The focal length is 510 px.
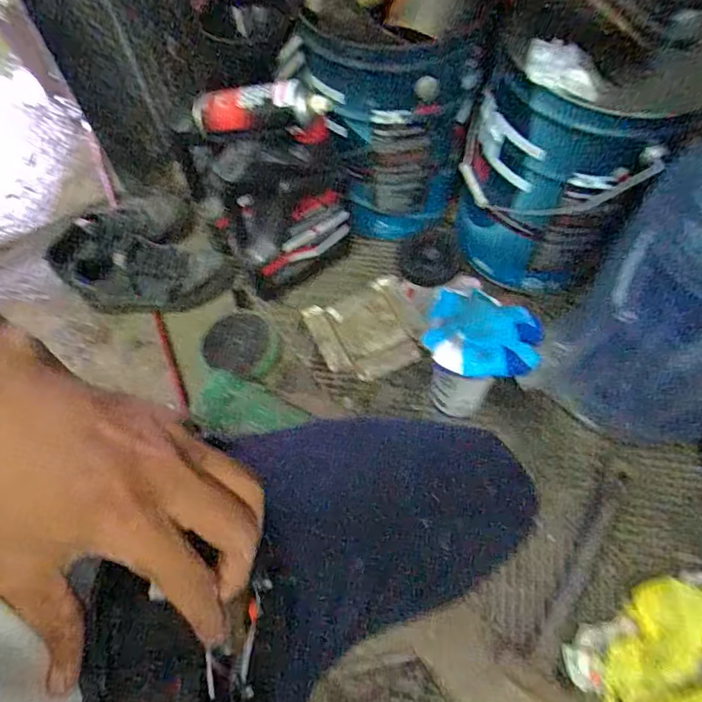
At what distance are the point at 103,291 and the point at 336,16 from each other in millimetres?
599

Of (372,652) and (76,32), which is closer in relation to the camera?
(372,652)

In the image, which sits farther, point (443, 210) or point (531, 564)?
point (443, 210)

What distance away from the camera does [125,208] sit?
0.983 m

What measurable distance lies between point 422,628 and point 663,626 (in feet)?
0.981

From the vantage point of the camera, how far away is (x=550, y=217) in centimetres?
75.7

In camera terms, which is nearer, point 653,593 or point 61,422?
point 61,422

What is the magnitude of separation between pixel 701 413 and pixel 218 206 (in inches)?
30.53

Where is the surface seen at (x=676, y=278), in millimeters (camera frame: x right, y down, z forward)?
(341, -76, 537)

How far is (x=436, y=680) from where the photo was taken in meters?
0.648

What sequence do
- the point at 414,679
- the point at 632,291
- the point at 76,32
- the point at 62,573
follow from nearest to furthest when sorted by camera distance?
1. the point at 62,573
2. the point at 632,291
3. the point at 414,679
4. the point at 76,32

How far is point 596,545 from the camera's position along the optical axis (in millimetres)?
716

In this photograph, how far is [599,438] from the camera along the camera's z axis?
778 mm

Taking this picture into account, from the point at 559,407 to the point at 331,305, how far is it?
417 mm

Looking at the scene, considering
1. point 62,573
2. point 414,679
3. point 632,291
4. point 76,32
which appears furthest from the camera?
point 76,32

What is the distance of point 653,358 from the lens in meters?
0.603

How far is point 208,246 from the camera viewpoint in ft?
3.252

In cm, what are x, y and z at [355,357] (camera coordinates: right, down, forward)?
(0.8, 1.1, 87.3)

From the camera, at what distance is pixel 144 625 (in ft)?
0.860

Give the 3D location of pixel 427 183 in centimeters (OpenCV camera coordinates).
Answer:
(13.2, -28.9, 88.4)

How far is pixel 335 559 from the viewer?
44.7 cm

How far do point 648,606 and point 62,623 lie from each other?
0.688 m

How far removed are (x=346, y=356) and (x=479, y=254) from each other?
0.979 ft
